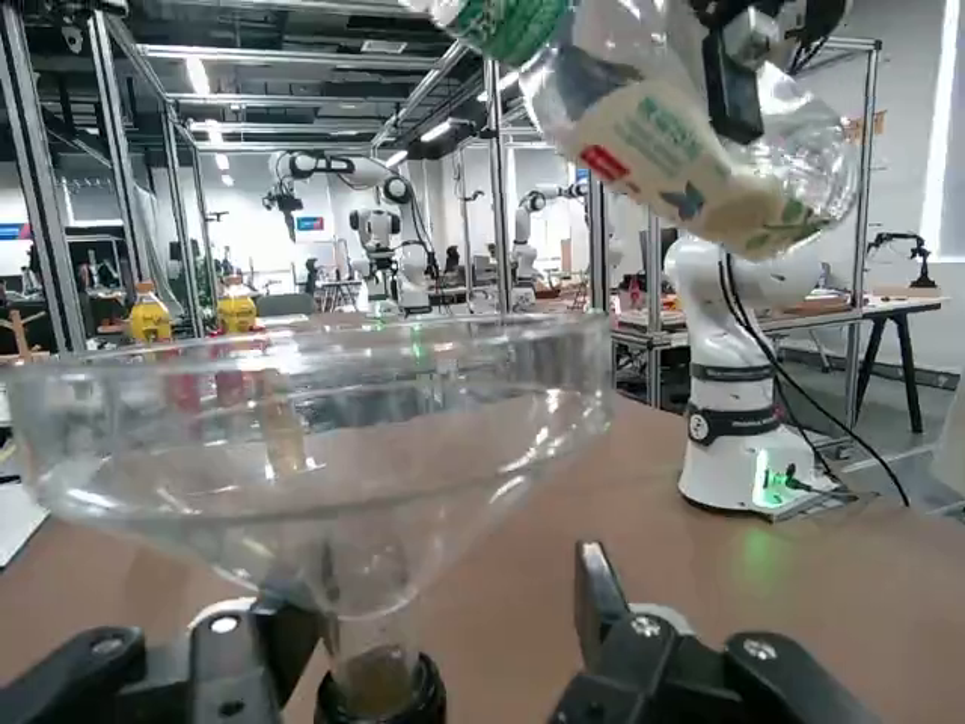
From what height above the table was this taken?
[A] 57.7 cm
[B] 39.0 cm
[B] 39.0 cm
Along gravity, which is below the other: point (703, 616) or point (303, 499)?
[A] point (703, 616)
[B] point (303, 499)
[A] point (703, 616)
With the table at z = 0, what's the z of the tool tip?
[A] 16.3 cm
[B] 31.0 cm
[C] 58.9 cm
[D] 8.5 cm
[B] 31.0 cm
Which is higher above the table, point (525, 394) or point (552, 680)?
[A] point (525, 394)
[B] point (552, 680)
[A] point (525, 394)
